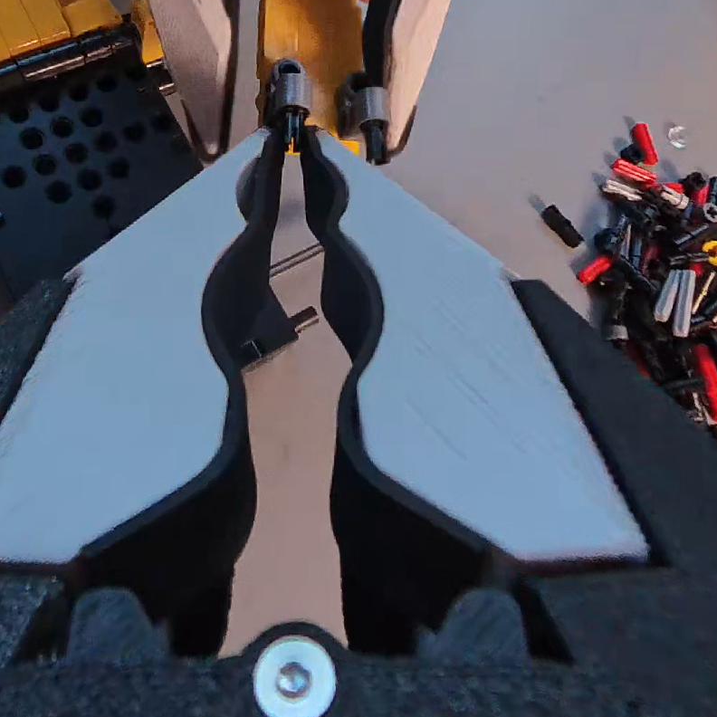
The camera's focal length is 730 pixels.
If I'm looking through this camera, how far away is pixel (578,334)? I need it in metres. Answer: 0.090 metres
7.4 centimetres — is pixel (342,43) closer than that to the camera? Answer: no
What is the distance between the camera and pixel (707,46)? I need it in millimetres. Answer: 294 millimetres
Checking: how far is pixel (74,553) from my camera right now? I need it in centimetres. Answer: 6.7 centimetres
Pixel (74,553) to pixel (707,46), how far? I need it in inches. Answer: 12.6 inches
